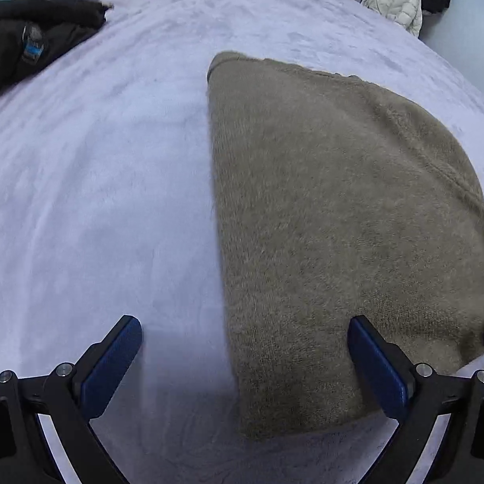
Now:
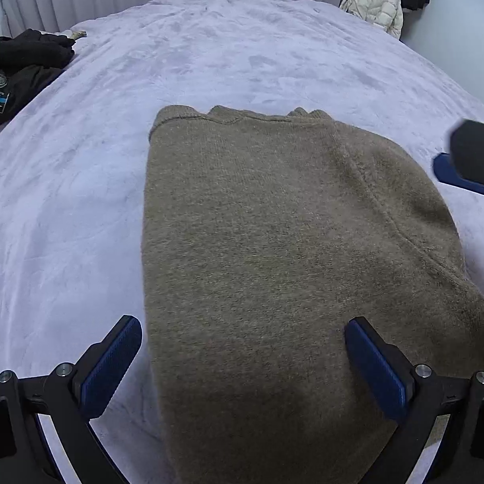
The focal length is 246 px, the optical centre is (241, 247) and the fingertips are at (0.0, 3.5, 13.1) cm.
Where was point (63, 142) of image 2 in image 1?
[110, 80]
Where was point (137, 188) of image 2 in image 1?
[197, 114]
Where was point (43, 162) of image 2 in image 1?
[87, 96]
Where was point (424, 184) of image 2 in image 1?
[446, 135]
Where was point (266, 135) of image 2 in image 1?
[313, 84]
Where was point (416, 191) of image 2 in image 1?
[440, 139]
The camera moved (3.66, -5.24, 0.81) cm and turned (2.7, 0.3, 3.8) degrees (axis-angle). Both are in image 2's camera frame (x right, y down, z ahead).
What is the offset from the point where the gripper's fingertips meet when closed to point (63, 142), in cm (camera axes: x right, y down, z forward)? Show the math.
In image 1: (110, 80)
Lens distortion: too large to triangulate
Estimated depth ≈ 20.5 cm
Right of the camera ≈ -20.2 cm
Down from the camera ≈ -11.9 cm
From the fingertips = (right, down, depth) − fingertips = (-20.2, -11.9, 20.5) − (0.0, 3.5, 13.1) = (-20.2, -15.4, 7.4) cm
Between the fingers? no
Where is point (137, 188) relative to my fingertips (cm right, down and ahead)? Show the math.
In image 1: (197, 114)
Lens distortion: too large to triangulate
Estimated depth ≈ 17.6 cm
Right of the camera ≈ -8.1 cm
Down from the camera ≈ -4.6 cm
From the fingertips = (right, down, depth) − fingertips = (-8.1, -4.6, 17.6) − (0.0, 3.5, 13.1) = (-8.1, -8.1, 4.5) cm
Between the fingers? no
